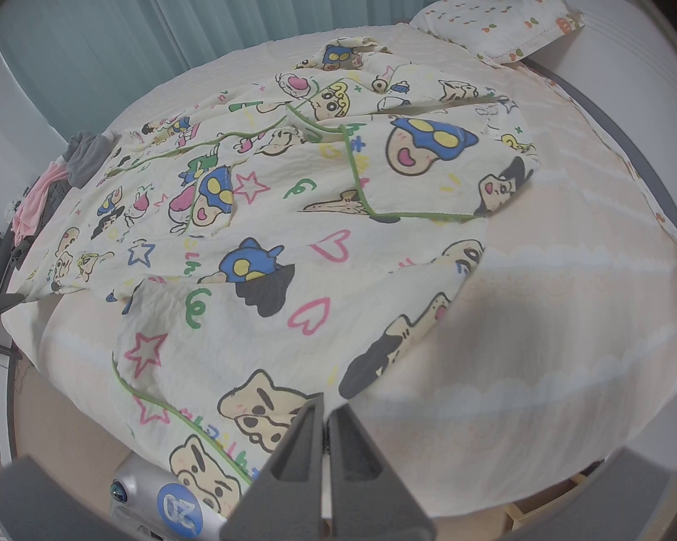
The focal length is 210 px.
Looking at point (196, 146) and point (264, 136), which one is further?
point (196, 146)

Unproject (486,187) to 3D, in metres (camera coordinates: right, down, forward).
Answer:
(0.093, -0.053, 0.117)

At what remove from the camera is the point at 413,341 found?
95 mm

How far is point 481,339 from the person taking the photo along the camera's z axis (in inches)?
3.70

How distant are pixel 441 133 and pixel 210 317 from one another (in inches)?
6.19

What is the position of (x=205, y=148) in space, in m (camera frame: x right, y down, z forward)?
(-0.137, -0.132, 0.185)

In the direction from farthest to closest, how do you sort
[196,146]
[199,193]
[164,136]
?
1. [164,136]
2. [196,146]
3. [199,193]

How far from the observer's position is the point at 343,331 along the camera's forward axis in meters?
0.086

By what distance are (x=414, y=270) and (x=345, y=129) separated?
0.276 feet

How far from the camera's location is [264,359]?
0.083m

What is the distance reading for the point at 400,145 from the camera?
107mm

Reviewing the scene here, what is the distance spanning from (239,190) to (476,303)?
0.164m

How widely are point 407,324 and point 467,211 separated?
0.273 feet

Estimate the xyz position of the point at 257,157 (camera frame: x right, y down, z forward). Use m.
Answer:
(-0.054, -0.079, 0.133)

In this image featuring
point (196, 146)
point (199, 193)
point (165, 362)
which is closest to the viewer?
point (165, 362)

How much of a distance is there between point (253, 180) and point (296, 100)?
0.450ft

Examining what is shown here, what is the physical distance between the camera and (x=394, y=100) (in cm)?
17.2

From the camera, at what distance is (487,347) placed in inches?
3.61

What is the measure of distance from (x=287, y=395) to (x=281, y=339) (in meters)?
0.024

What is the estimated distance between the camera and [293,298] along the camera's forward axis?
10.0 cm

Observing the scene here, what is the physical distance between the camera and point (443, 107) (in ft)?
0.550

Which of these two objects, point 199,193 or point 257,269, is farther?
point 199,193

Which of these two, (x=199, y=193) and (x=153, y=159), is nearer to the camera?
(x=199, y=193)
